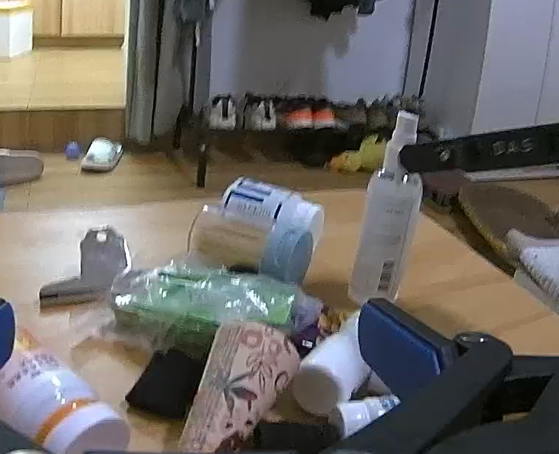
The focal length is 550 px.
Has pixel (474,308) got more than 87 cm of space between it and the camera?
No.
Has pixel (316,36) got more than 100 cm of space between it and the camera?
Yes.
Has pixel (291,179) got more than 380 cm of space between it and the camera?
No.
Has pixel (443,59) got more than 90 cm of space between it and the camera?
Yes.
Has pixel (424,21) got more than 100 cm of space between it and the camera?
Yes.
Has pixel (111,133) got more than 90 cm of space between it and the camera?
Yes.
